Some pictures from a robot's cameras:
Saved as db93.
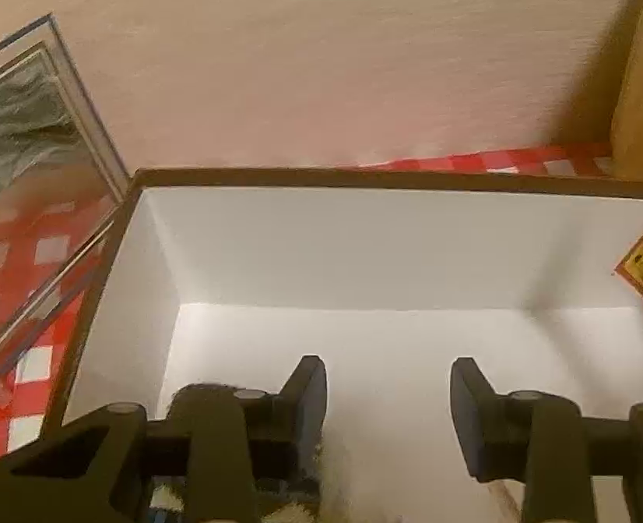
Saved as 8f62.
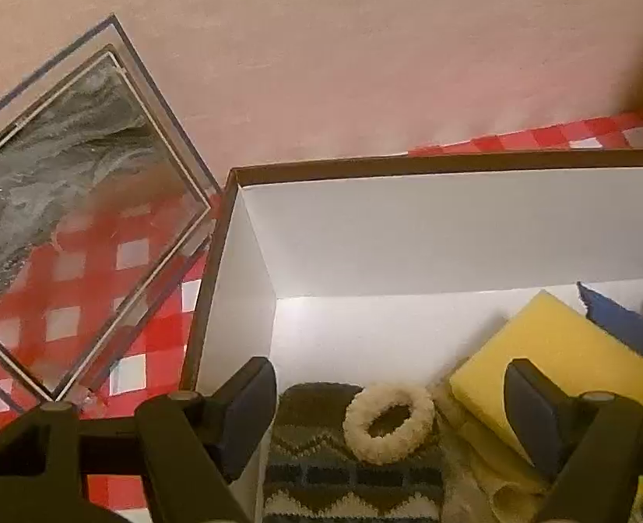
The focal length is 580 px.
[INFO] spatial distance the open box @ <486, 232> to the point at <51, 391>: 11.2 inches.
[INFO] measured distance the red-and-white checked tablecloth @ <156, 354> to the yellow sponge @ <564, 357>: 10.1 inches.
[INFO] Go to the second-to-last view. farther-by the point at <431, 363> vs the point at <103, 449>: 10.8 inches.
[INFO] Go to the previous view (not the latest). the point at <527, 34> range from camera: 16.9 inches.
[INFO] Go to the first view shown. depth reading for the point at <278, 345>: 14.5 inches.
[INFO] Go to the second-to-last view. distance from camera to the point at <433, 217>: 12.5 inches.
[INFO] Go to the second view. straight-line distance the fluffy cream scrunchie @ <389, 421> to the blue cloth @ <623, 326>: 5.2 inches.
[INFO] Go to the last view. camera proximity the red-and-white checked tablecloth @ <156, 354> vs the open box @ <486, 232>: The open box.
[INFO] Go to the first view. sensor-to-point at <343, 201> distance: 12.3 inches.
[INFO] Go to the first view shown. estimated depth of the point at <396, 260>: 13.6 inches.
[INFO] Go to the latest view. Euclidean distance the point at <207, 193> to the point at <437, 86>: 7.9 inches.
